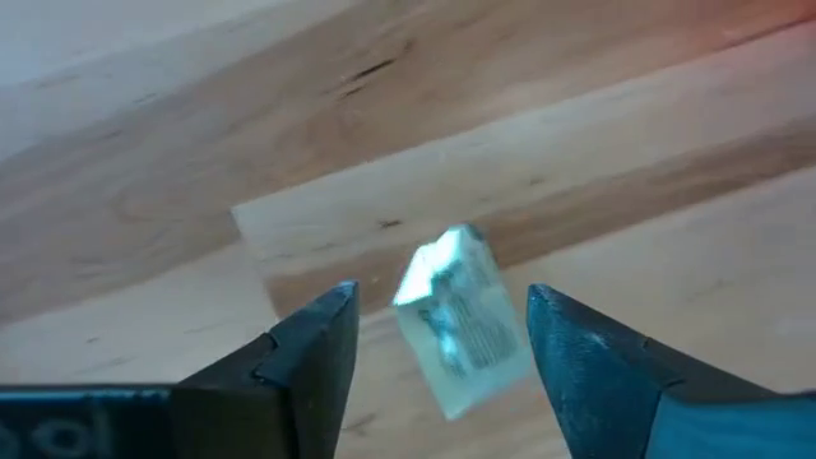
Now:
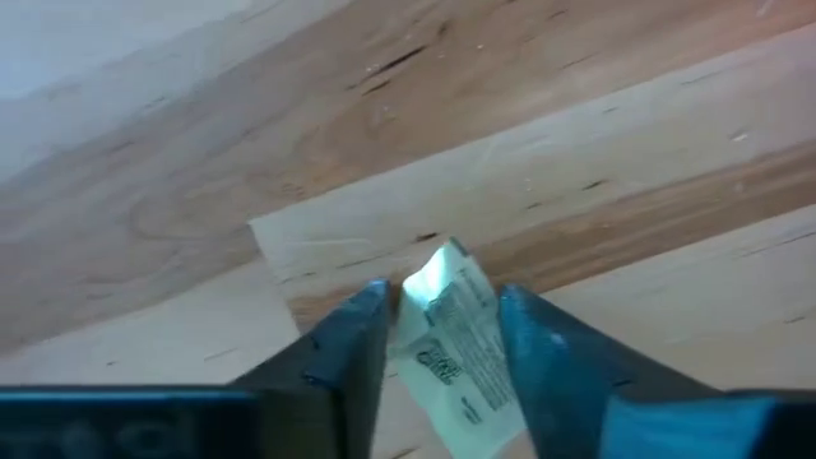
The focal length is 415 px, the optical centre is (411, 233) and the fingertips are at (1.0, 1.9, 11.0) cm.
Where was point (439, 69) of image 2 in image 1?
[404, 79]
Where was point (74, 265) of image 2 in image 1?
[63, 246]
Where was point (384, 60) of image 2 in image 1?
[355, 70]
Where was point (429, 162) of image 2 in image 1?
[394, 158]
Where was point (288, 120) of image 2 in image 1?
[270, 119]
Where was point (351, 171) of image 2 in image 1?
[326, 164]
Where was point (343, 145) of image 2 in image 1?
[319, 142]
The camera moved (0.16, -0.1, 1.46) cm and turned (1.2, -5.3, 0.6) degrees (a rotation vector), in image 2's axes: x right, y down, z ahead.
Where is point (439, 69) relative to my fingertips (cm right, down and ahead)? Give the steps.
Same point in image 1: (404, 79)
Lens distortion: small
Corrected for the turn = (404, 79) rotated by (-1.2, 5.3, -0.6) degrees = (441, 88)
Shift in y = 88 - 69 = 19 px
Pixels from centre = 88 - 233 = -145 px
Depth = (focal length * move down - pixels from centre * move ahead) / shift = (415 * (-0.1) - (-145) * 1.46) / 19 = (-41.5 - (-211.7)) / 19 = 170.2 / 19 = 9.0 cm
Right of the camera = (x - centre x) * depth / focal length = (439 - 411) * 9.0 / 415 = 0.6 cm
Down from the camera = (y - centre y) * depth / focal length = (69 - 233) * 9.0 / 415 = -3.6 cm
From the fingertips = (right, down, depth) - fingertips = (0.6, -3.6, 9.0) - (1.0, 1.9, 11.0) = (-0.4, -5.5, -2.0) cm
Between the fingers? no
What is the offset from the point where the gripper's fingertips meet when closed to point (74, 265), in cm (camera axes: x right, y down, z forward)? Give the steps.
Same point in image 1: (63, 246)
Lens distortion: small
Corrected for the turn = (63, 246) rotated by (-1.2, 5.3, -0.6) degrees = (124, 257)
Shift in x = 124 - 74 = 50 px
Pixels from centre = 124 - 411 = -287 px
Depth = (focal length * move right - pixels from centre * move ahead) / shift = (415 * 0.16 - (-287) * 1.46) / 50 = (66.4 - (-419.02)) / 50 = 485.42 / 50 = 9.7 cm
Right of the camera = (x - centre x) * depth / focal length = (74 - 411) * 9.7 / 415 = -7.9 cm
Down from the camera = (y - centre y) * depth / focal length = (265 - 233) * 9.7 / 415 = 0.7 cm
From the fingertips = (right, down, depth) - fingertips = (-7.9, 0.7, 9.7) - (1.0, 1.9, 11.0) = (-8.9, -1.2, -1.3) cm
Between the fingers? no
